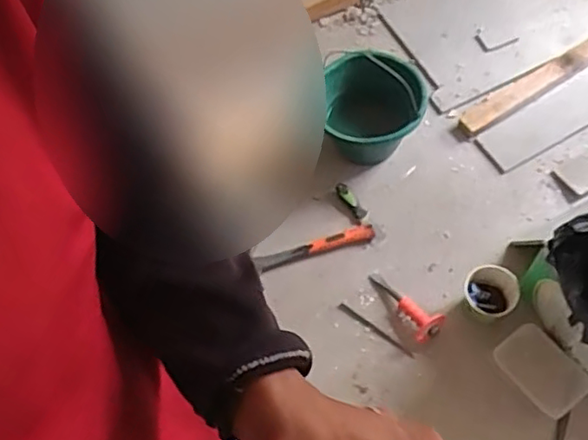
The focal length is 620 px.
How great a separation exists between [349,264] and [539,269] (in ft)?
1.38

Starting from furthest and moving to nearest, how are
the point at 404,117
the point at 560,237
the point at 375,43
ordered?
the point at 375,43 > the point at 404,117 > the point at 560,237

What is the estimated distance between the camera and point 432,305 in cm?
140.2

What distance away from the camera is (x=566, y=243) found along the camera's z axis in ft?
3.62

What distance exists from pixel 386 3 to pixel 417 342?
105.7cm

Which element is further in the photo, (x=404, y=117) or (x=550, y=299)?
(x=404, y=117)

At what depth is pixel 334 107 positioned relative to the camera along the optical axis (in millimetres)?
1528

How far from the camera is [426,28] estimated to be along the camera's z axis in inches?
69.84

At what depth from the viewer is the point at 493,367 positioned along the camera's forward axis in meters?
1.32

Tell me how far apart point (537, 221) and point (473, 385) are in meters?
0.42

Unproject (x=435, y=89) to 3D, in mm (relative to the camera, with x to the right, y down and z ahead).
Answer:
(384, -354, 1673)

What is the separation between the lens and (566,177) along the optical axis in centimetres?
150.9

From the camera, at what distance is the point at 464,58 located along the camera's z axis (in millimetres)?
1697

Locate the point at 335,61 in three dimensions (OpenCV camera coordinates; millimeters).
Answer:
(99, -381, 1480)

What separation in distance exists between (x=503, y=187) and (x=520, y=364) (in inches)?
17.51

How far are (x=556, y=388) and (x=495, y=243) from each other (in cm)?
34.9

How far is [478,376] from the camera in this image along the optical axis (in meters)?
1.33

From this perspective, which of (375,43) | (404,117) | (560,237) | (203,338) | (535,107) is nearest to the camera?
(203,338)

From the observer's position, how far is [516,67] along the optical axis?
66.21 inches

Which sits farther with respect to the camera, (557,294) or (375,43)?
(375,43)

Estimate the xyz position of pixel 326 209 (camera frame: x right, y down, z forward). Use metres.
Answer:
(0.080, -0.027, 1.523)

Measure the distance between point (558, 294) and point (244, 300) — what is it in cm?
94.8

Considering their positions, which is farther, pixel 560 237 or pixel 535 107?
pixel 535 107
